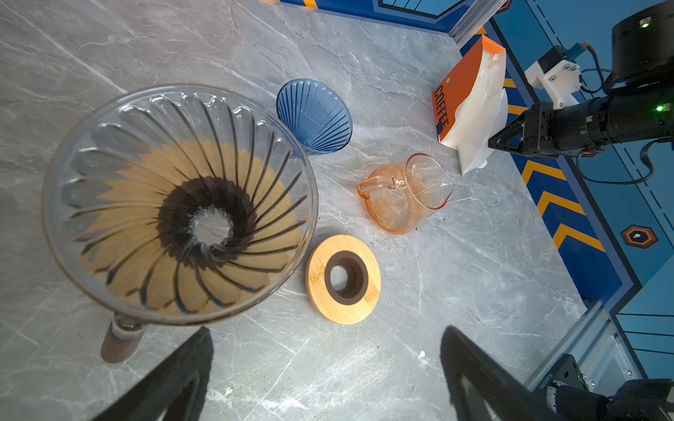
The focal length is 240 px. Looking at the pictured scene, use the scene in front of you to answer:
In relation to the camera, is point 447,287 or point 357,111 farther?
point 357,111

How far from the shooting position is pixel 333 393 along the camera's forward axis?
270 mm

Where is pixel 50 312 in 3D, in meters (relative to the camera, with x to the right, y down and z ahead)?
(-0.238, 0.085, 0.202)

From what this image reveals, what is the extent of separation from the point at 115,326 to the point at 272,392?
17.2cm

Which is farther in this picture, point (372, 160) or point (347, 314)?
point (372, 160)

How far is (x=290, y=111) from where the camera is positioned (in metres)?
0.30

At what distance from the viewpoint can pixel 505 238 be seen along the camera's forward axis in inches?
18.94

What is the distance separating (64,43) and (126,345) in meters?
0.33

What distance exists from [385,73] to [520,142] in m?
0.27

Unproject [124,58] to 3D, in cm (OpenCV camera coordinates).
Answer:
(-25.0, -16.9, 28.9)

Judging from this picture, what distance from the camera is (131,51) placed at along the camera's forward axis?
0.967ft

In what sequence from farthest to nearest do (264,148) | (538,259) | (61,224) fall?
(538,259)
(264,148)
(61,224)

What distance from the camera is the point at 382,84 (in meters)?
0.47

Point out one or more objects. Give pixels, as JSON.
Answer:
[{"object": "clear ribbed glass dripper", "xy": [178, 204]}]

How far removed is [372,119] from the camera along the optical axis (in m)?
0.43

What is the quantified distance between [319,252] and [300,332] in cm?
8.9

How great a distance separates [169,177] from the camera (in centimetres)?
14.1

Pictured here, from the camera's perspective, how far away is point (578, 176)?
545 millimetres
